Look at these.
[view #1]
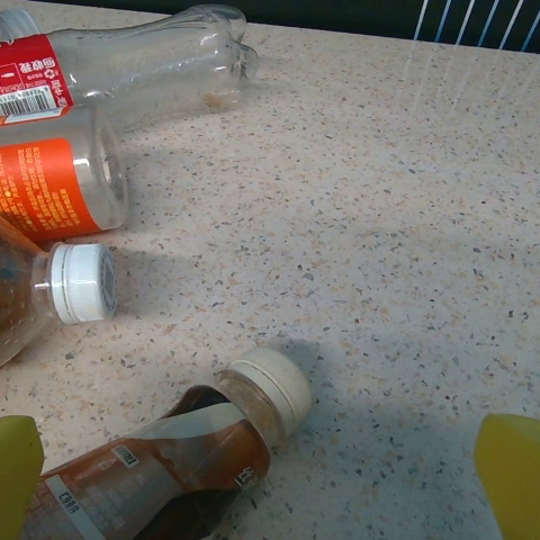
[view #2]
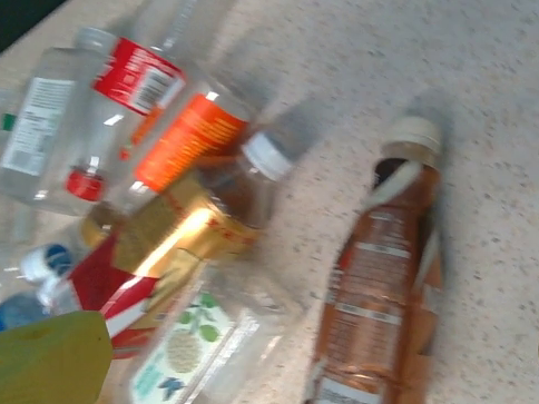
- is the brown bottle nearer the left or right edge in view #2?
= right
